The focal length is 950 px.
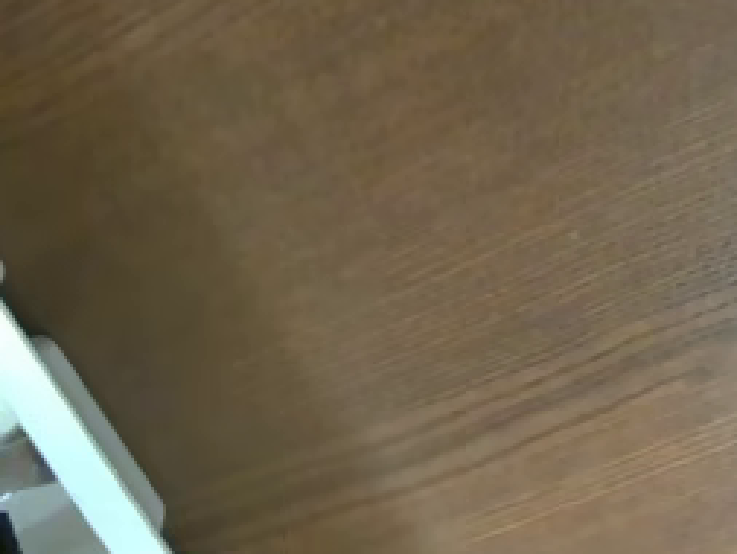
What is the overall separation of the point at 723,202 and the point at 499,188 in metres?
0.07

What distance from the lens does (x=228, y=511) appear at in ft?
1.19

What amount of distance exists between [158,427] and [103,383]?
0.03 m

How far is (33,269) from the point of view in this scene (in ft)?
1.13

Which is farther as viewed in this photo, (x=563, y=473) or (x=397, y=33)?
(x=563, y=473)

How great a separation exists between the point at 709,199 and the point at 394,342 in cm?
11.4

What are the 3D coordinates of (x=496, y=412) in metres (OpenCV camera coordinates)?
(0.044, 0.046, 0.325)

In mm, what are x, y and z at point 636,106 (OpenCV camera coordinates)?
(82, -52, 278)

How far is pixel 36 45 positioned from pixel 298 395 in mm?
146

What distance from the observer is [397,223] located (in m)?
0.31

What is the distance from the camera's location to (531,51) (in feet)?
0.92

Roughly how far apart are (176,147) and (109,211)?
0.04 m

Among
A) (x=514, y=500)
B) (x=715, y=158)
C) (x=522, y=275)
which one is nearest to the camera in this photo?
(x=715, y=158)

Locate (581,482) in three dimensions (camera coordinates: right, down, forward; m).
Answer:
(0.074, 0.070, 0.328)

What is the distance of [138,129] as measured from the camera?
317 mm

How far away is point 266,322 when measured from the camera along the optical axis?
13.08 inches

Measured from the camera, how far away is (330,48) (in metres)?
0.29

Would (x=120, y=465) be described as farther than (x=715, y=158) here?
Yes

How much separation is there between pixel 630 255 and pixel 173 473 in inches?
7.31

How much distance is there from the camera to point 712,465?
0.31 metres

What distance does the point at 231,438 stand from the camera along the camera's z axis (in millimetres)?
352

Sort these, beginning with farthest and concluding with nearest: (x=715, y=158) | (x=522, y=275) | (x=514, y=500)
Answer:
(x=514, y=500)
(x=522, y=275)
(x=715, y=158)

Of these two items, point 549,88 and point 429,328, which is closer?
point 549,88
